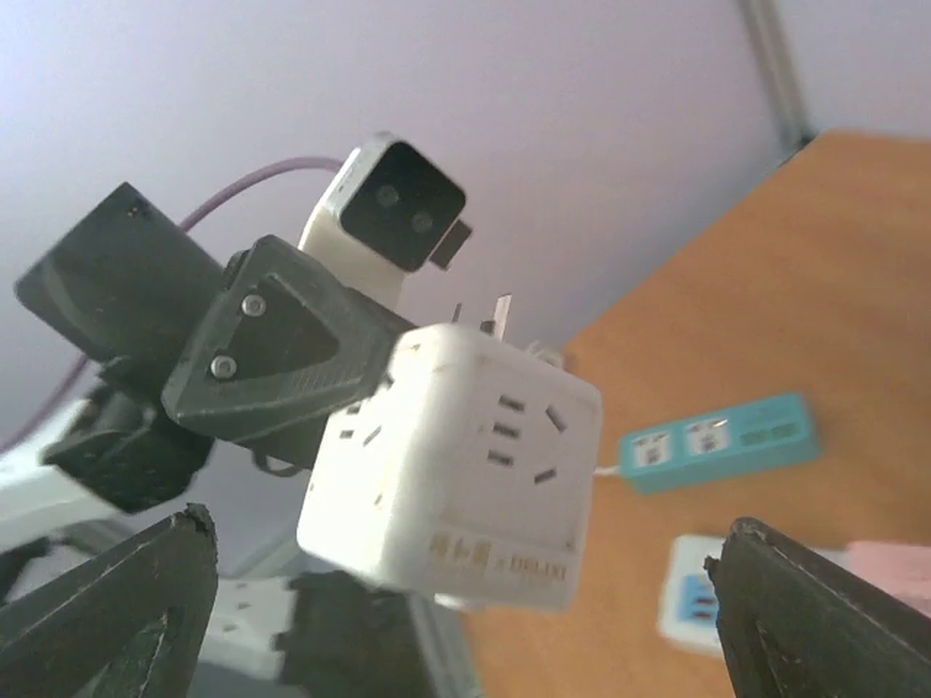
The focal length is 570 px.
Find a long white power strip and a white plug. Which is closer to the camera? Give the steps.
Long white power strip: at (687, 624), depth ≈ 39.9 cm
White plug: at (451, 486), depth ≈ 11.9 cm
Comparison: 11.9 < 39.9
Answer: white plug
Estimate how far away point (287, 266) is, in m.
0.169
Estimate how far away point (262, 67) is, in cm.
54.8
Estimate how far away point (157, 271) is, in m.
0.246
